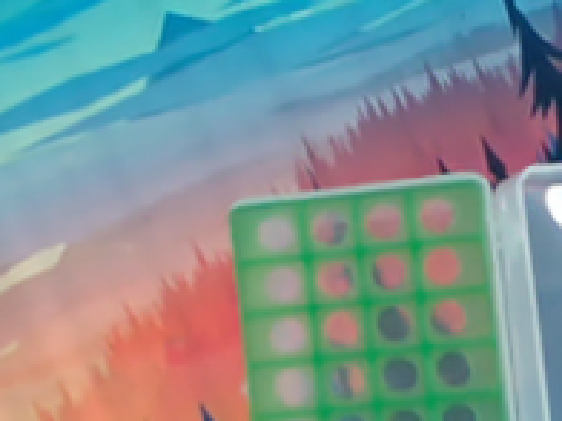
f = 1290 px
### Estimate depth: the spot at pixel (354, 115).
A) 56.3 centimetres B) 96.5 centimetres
A

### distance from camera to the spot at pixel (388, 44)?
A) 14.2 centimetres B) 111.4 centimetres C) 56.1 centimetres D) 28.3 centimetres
C

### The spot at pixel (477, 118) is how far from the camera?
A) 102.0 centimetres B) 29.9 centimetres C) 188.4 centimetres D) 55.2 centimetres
D

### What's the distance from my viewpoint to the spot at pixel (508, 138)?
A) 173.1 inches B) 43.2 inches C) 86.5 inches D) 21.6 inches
D

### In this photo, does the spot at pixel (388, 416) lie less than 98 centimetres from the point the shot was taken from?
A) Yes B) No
A

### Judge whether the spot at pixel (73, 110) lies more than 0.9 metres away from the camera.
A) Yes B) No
B

